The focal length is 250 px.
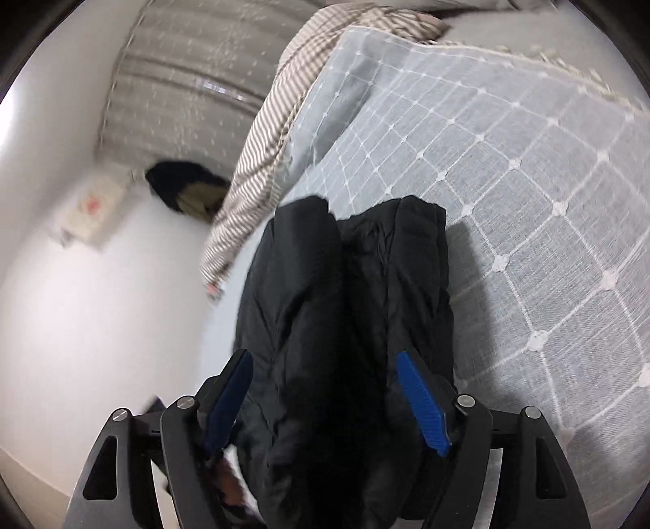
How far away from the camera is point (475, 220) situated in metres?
0.200

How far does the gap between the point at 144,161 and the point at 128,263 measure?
114.7cm

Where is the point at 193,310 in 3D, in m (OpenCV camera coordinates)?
(-1.084, 0.203, 1.831)

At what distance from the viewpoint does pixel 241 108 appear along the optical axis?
66.24 inches

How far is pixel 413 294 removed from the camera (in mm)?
158

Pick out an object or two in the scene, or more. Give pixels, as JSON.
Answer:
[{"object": "jacket", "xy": [345, 305]}]

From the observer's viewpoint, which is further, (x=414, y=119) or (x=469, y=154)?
(x=414, y=119)

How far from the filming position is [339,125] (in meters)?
0.605

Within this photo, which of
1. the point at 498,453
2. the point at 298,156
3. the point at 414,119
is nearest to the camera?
the point at 498,453

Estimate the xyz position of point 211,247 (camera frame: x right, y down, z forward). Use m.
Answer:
(-0.586, -0.195, 1.179)

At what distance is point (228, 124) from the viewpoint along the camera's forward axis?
69.89 inches

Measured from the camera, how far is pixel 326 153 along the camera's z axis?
67.9cm

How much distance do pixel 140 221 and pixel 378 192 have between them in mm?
2386

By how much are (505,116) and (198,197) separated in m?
2.377

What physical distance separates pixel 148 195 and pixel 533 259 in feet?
9.415

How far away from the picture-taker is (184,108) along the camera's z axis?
1563 millimetres

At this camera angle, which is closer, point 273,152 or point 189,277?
point 273,152

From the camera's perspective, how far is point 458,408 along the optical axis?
66 mm
